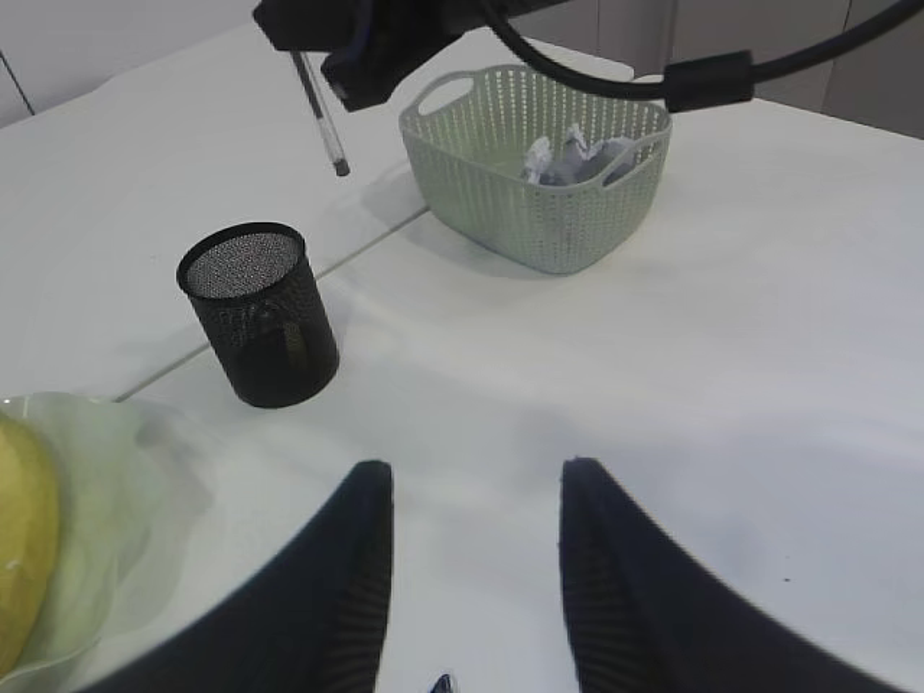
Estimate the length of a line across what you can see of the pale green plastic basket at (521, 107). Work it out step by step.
Real span ~ 21.3 cm
Opposite edges: (402, 132), (652, 203)
Span in the image = sqrt((652 - 402)**2 + (203 - 132)**2) = 260 px
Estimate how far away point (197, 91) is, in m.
0.935
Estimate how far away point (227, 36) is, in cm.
107.0
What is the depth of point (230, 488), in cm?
45.7
